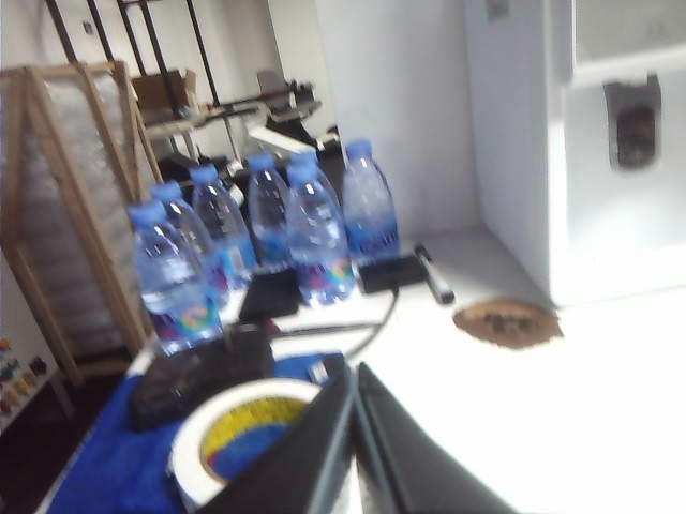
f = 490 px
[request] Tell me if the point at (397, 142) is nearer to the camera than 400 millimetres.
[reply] no
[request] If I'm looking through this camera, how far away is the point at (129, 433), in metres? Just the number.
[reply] 0.399
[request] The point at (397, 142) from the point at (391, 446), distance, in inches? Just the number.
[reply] 23.9
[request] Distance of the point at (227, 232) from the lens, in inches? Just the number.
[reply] 24.5
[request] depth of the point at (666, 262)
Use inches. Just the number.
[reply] 18.9
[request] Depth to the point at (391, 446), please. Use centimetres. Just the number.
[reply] 7.0
